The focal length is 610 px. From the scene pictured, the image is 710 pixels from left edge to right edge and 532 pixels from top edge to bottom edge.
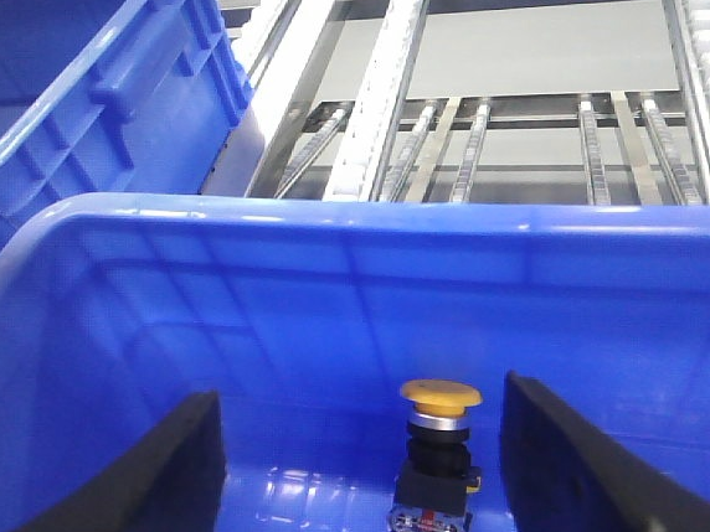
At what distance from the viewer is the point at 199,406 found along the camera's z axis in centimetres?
10.4

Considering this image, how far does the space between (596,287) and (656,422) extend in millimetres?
98

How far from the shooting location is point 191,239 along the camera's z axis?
0.247 m

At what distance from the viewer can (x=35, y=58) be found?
581 millimetres

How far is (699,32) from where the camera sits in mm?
524

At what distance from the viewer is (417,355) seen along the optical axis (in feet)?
0.902

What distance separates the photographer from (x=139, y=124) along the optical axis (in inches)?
15.74

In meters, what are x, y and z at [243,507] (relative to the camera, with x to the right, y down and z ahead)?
(-0.057, 0.124, 0.314)

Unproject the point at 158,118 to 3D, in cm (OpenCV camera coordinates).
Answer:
(-13.5, -10.2, 42.1)

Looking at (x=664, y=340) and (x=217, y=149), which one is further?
(x=217, y=149)

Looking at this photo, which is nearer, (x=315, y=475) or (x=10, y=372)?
(x=10, y=372)

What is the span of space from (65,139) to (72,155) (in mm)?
10

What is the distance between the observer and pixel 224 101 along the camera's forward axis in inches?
20.42

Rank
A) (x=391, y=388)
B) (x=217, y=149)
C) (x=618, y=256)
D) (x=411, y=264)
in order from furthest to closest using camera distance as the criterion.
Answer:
(x=217, y=149) → (x=391, y=388) → (x=411, y=264) → (x=618, y=256)

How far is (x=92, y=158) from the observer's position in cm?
36.0

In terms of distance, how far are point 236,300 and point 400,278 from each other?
8.2 cm

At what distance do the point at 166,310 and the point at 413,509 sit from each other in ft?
0.483

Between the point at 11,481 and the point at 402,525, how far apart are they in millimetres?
161

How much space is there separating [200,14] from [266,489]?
34.3cm

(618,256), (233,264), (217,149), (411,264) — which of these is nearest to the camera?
(618,256)

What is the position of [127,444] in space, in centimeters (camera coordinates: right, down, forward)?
(-11.4, 9.0, 30.8)

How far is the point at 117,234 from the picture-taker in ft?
0.842

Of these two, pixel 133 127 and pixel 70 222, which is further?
pixel 133 127
